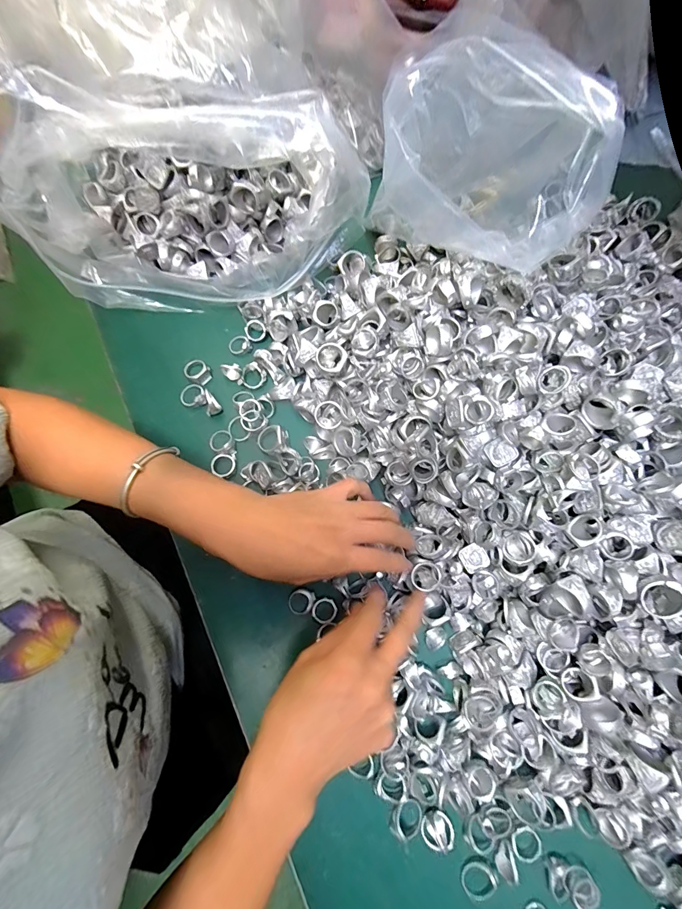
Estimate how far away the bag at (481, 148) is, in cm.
27.5
